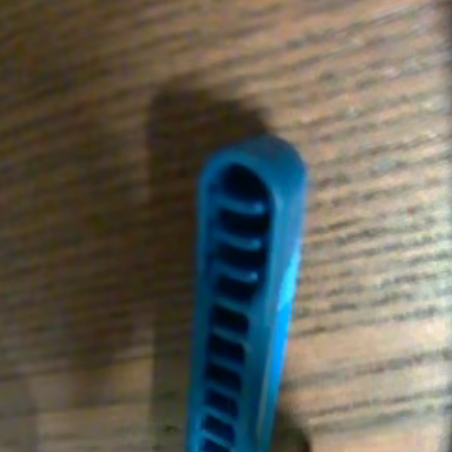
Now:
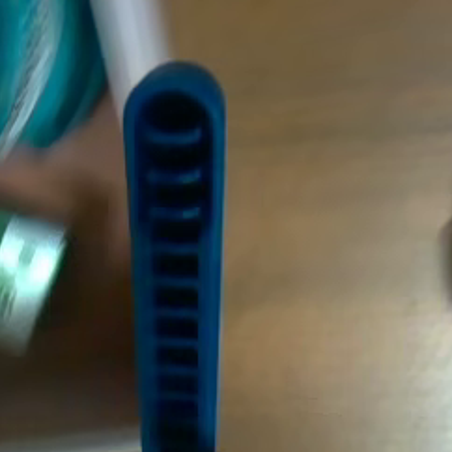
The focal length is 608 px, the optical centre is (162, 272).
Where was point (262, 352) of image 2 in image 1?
out of view
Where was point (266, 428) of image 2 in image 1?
out of view
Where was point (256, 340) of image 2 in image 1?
out of view
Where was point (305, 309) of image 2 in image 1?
out of view
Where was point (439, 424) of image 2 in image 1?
out of view
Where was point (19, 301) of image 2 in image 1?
out of view
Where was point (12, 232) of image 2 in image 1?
out of view
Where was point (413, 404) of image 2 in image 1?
out of view
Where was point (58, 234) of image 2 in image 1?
out of view
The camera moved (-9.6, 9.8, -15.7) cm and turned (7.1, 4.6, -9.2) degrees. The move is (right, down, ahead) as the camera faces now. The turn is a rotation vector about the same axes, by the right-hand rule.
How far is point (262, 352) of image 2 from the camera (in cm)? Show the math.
Match in image 1: out of view, so can't triangulate
Depth ~ 29.3 cm
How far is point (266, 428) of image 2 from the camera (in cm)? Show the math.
Match in image 1: out of view, so can't triangulate
Depth ~ 30.7 cm
